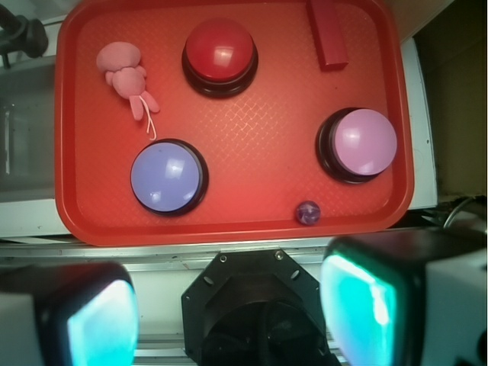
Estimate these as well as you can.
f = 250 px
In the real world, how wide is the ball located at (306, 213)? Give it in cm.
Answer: 2.7
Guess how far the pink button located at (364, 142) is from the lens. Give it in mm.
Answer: 261
